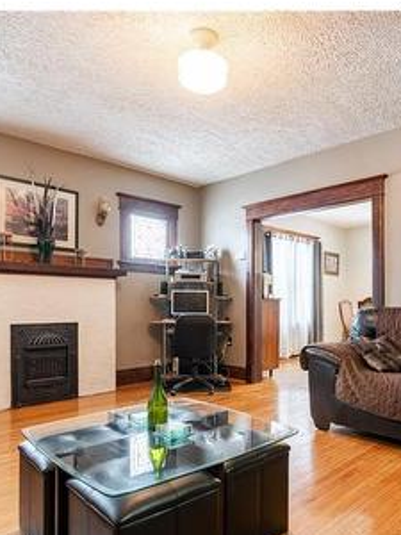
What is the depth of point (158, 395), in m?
1.791
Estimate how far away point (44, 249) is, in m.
3.909
